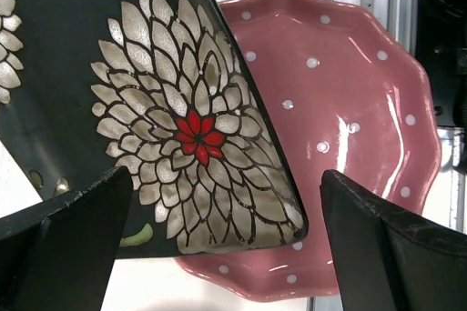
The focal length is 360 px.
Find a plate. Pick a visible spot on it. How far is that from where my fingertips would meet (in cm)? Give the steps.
Where the fingertips would meet: at (224, 176), depth ≈ 14.9 cm
Plate: at (348, 100), depth ≈ 23.2 cm
Forward = object depth − fingertip depth = 23.2 − 14.9 = 8.3 cm
Right of the fingertips ≈ 7.8 cm
Down from the fingertips ≈ -4.0 cm
Distance = √(forward² + right² + down²) = √(8.3² + 7.8² + (-4.0)²) = 12.1 cm
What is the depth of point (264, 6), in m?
0.24
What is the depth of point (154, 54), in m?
0.17
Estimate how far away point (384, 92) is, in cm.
22.9
